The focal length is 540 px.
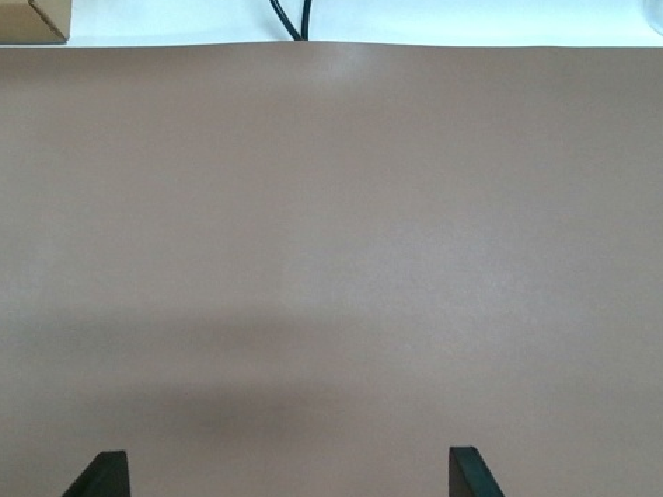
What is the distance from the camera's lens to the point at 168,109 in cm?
48.1

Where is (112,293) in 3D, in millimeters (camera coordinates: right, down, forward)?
(-188, 39, 461)

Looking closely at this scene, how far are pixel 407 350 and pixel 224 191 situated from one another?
0.678 feet

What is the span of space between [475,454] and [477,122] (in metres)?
0.382

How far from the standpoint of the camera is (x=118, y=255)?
18.32 inches

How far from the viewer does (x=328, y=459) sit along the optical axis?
0.441 meters

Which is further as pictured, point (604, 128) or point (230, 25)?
point (230, 25)

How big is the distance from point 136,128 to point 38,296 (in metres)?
0.169

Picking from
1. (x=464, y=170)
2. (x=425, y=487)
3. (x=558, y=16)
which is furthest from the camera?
(x=558, y=16)

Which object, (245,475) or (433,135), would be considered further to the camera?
(433,135)

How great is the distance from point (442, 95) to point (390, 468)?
0.320 meters

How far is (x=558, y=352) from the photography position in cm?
44.8

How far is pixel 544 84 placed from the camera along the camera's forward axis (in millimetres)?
476

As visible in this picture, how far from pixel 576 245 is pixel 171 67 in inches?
15.18

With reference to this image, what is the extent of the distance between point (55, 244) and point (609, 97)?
498 millimetres

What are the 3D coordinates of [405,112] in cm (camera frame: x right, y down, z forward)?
(6.5, -11.8, 47.6)

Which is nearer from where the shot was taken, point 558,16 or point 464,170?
point 464,170

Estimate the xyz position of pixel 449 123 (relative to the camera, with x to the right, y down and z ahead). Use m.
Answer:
(0.102, -0.108, 0.474)

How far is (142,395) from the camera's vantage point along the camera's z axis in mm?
450

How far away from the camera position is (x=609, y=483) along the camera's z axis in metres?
0.434

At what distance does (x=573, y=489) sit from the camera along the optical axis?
434mm

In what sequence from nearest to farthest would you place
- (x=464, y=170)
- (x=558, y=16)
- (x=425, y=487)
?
1. (x=425, y=487)
2. (x=464, y=170)
3. (x=558, y=16)

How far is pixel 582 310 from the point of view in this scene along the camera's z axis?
452 mm
